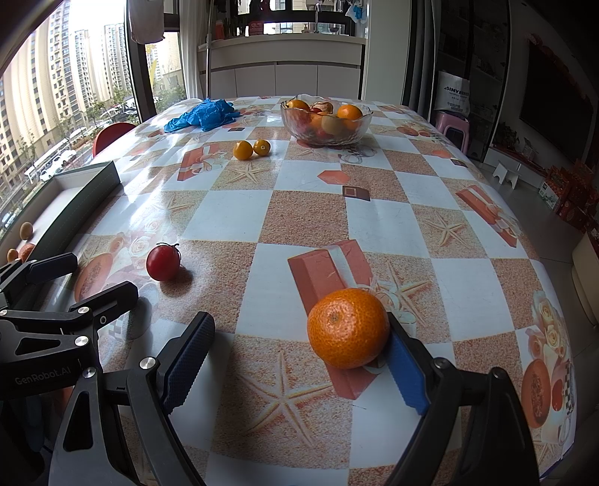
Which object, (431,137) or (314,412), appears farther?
(431,137)

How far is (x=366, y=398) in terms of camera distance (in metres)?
0.090

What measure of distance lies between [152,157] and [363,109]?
0.318 meters

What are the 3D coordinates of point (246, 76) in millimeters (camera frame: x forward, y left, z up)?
(1204, 324, 1230)

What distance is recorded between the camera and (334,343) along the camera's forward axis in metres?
0.087

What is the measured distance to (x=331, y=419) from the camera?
85 millimetres

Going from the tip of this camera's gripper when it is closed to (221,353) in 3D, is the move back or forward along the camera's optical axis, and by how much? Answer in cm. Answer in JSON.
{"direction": "back", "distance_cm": 2.3}

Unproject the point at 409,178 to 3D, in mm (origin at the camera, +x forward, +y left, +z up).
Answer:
(220, -126, 84)

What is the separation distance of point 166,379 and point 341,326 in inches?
2.74

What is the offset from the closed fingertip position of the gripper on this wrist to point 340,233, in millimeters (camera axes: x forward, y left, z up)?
(34, -32, 52)

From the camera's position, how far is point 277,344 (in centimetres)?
11.0

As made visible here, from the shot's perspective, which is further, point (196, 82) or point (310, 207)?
point (196, 82)

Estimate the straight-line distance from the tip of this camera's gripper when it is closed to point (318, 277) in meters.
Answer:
0.028

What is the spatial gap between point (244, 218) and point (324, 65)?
5.083 ft

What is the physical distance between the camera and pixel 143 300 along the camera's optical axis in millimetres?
125

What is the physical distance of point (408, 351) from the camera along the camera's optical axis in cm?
7.6

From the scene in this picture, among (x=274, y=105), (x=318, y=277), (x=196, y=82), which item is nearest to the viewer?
(x=318, y=277)

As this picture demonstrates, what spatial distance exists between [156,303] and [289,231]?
104 mm

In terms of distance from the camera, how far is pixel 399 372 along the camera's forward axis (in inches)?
3.10

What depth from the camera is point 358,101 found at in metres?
0.499

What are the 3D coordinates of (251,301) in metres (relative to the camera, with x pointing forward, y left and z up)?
(0.127, 0.024, -0.026)

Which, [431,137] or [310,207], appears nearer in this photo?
[310,207]

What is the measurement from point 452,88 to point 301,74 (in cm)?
103.4

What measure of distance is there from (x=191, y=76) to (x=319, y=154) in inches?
64.86

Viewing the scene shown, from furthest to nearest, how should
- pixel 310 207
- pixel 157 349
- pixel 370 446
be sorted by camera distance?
pixel 310 207
pixel 157 349
pixel 370 446

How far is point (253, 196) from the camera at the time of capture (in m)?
0.194

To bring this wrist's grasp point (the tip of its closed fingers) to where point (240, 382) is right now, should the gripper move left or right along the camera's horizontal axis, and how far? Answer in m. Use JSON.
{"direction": "left", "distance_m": 0.027}
